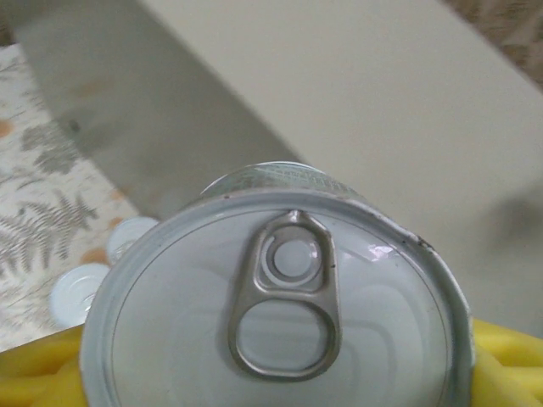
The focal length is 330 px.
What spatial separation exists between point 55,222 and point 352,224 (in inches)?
18.83

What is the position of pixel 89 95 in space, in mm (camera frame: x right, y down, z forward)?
(-173, -101, 306)

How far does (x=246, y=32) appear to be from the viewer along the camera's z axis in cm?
18.0

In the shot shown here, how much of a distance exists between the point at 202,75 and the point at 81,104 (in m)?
0.236

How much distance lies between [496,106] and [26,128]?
1.850 ft

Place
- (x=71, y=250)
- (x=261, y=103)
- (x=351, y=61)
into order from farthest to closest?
(x=71, y=250) → (x=351, y=61) → (x=261, y=103)

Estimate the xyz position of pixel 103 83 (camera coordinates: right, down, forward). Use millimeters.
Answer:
(-139, -98, 266)

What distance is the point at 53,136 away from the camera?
47.4 cm

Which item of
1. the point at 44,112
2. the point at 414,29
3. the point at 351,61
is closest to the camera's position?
the point at 351,61

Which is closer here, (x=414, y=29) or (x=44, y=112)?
(x=414, y=29)

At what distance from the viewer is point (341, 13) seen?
0.215m

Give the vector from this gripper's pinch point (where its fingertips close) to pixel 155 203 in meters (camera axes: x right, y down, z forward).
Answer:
(-0.138, -0.034, 0.286)

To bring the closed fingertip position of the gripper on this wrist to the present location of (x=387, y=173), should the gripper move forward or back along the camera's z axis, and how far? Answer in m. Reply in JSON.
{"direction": "forward", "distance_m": 0.077}

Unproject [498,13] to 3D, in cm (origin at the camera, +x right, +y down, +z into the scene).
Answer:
(43.7, -37.2, 63.8)

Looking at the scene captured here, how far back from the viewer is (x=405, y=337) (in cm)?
6.1

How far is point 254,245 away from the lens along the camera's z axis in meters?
0.061

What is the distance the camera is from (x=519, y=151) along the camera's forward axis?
21.3 centimetres

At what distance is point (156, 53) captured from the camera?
0.187 m

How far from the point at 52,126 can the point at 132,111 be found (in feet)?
1.017

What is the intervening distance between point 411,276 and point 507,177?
0.596 feet

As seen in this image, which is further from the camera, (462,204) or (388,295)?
(462,204)

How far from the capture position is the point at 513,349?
0.068 m

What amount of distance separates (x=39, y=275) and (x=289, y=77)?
0.405 meters

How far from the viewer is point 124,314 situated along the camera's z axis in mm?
61

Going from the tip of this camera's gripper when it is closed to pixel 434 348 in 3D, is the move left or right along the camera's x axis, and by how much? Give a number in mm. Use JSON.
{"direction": "right", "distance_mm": 29}

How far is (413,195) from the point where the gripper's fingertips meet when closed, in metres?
0.111

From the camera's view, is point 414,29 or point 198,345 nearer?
point 198,345
